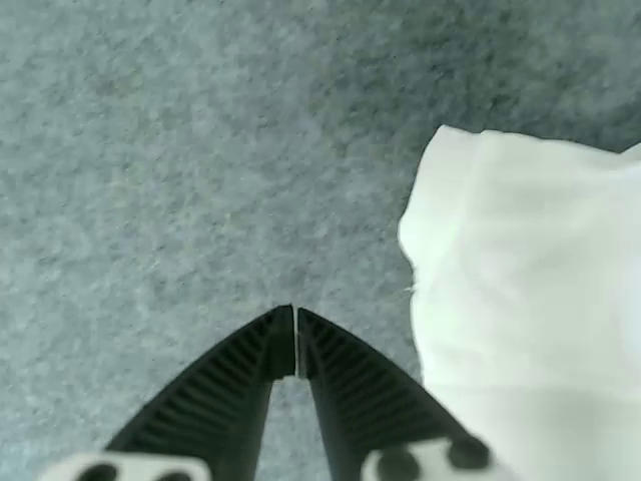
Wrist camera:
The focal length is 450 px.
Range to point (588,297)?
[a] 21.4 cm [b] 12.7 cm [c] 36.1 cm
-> [a] 21.4 cm
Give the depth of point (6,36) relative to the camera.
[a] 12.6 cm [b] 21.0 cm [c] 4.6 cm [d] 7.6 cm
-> [b] 21.0 cm
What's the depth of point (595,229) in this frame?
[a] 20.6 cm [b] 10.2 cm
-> [a] 20.6 cm
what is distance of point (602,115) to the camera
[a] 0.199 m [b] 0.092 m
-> [a] 0.199 m
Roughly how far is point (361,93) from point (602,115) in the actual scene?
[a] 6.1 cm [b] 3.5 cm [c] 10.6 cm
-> [c] 10.6 cm
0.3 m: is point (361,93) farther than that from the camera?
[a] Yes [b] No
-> [b] No
